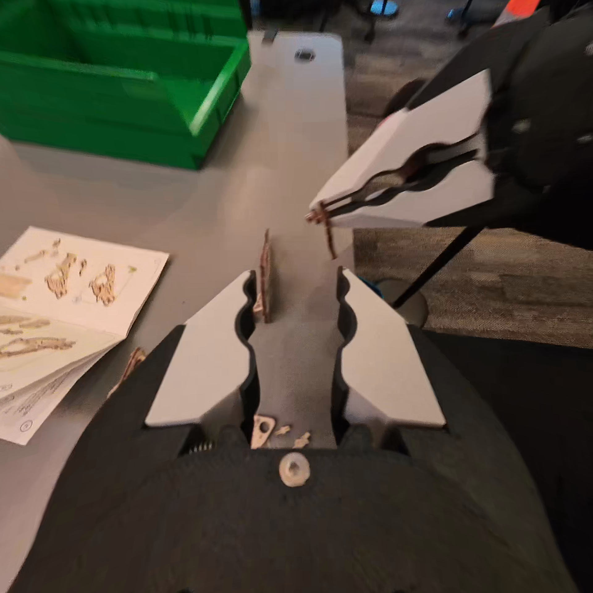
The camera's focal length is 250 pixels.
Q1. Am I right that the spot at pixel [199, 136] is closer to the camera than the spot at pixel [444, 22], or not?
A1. Yep.

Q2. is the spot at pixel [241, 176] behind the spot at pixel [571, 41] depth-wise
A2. Yep.

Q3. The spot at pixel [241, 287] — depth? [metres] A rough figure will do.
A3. 0.11 m.

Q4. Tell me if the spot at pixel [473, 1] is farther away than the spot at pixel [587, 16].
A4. Yep.

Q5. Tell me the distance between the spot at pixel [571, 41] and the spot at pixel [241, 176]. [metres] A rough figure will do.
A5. 0.28 m.

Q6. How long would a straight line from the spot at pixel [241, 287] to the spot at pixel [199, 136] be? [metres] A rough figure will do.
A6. 0.24 m.

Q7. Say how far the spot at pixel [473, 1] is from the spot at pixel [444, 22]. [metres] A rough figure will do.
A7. 0.53 m.

